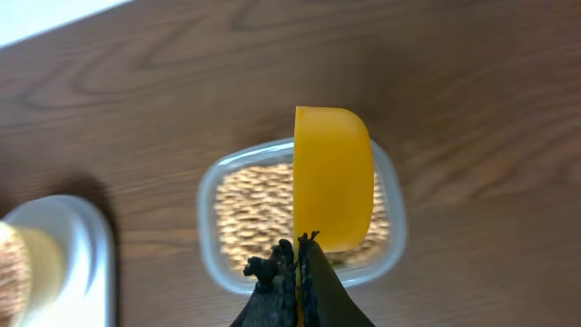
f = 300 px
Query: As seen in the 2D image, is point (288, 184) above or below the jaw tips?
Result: above
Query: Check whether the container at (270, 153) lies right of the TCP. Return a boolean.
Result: false
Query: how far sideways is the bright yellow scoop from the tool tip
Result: 1.8 centimeters right
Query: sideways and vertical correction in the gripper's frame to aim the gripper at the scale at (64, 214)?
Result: 24.6 centimeters left, then 11.4 centimeters down
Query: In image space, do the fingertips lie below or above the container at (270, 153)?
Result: below
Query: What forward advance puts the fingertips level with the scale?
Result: 19.3 centimeters
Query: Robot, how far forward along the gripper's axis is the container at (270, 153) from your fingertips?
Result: 16.1 centimeters
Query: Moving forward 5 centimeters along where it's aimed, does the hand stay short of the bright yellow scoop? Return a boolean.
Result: false
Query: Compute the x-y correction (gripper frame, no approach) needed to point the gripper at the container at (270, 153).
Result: 1.5 centimeters left, then 2.8 centimeters down
